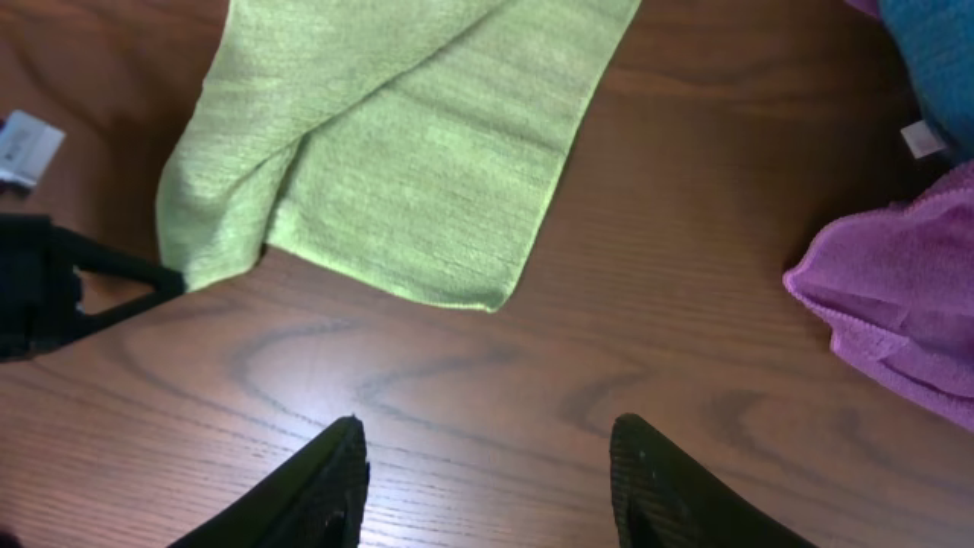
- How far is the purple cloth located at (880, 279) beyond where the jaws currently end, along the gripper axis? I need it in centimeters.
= 18.8
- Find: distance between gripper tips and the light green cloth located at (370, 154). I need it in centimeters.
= 27.9
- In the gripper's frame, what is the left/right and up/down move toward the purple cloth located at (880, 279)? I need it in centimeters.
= right: 23.1; down: 5.1
